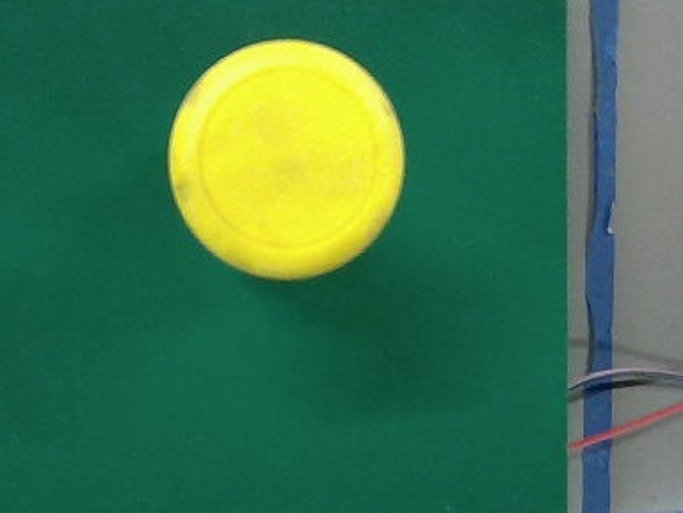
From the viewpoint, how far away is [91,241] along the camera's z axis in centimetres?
20.1

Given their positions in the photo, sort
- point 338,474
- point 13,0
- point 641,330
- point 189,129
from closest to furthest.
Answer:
point 189,129 < point 13,0 < point 338,474 < point 641,330

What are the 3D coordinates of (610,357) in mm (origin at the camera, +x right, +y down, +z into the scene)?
(93, 35, 297)

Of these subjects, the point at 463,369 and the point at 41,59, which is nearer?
the point at 41,59

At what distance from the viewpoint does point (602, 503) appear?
0.30m

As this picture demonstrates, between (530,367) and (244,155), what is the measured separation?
10.1cm

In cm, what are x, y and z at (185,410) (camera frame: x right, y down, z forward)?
(-4.0, 3.9, 20.8)

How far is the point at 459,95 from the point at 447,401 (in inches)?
3.06

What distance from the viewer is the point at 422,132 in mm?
210

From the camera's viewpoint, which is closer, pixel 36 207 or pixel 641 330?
pixel 36 207

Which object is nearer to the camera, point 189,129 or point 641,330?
point 189,129

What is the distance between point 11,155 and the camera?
19.6cm

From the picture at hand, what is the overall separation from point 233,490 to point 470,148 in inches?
4.17

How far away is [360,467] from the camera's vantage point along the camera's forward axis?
0.705 ft

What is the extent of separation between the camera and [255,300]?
208mm

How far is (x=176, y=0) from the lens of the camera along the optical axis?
20.0 centimetres

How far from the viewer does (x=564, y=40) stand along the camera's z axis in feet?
0.69

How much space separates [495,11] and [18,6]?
0.12m

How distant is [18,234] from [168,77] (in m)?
0.05

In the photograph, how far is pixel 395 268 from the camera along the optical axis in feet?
0.69

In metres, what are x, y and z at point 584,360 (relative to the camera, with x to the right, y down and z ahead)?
(0.084, 0.036, 0.296)

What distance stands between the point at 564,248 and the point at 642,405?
0.365ft

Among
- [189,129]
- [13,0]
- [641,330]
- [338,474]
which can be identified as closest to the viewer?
[189,129]
